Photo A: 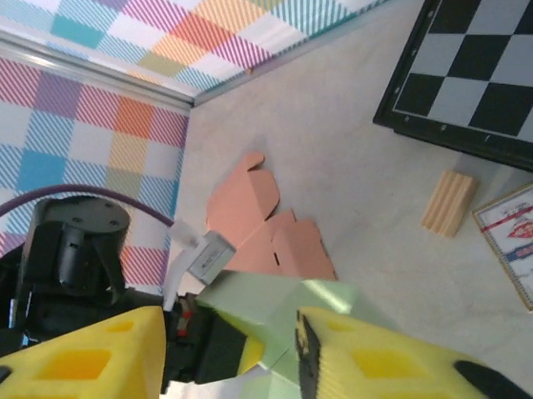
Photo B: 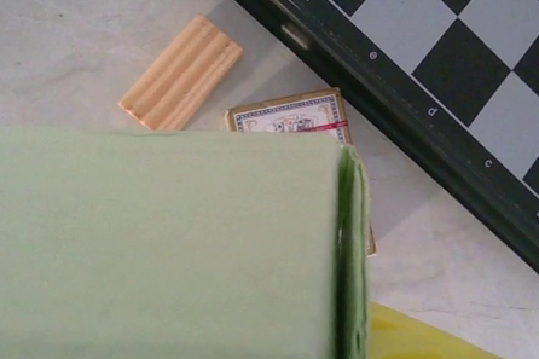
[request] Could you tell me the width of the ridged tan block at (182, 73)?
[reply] about 3.0 cm
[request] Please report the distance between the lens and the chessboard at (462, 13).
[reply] about 23.8 cm
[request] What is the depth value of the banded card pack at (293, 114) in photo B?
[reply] about 23.7 cm
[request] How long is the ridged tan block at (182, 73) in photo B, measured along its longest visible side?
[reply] about 6.0 cm
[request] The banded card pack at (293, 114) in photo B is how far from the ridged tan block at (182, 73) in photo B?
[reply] about 5.7 cm
